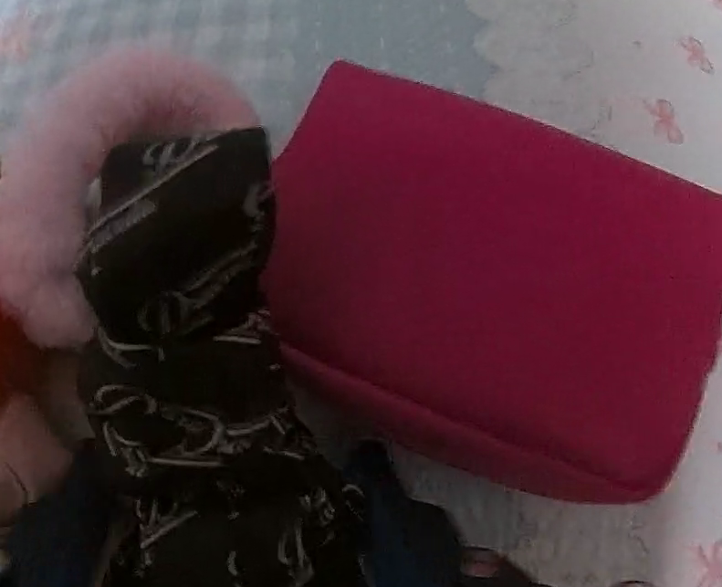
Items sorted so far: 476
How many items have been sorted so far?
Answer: 476 items
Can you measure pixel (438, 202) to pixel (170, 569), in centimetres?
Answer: 7.0 cm or so.
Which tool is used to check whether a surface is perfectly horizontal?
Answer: A spirit level
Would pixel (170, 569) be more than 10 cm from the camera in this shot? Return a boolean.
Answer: false
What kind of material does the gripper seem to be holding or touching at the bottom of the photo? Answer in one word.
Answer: Fabric
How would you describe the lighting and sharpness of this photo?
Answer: The photo is dim and a little soft, with fine details blurred.
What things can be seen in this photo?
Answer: There is a magenta pouch-like item, a black fabric item with pale lettering, a fluffy pink ring and a pale patterned cloth.
